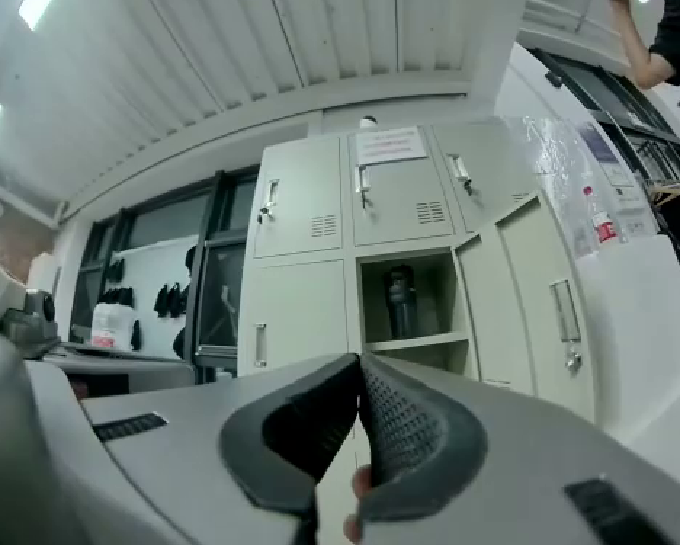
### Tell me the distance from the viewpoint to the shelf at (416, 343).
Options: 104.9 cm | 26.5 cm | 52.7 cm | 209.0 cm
52.7 cm

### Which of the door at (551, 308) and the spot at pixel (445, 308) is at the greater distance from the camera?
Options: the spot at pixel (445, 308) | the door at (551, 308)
the spot at pixel (445, 308)

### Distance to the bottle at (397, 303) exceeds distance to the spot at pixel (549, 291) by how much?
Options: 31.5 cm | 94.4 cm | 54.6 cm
31.5 cm

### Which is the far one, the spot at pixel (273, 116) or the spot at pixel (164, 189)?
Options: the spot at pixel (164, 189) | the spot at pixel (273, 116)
the spot at pixel (164, 189)

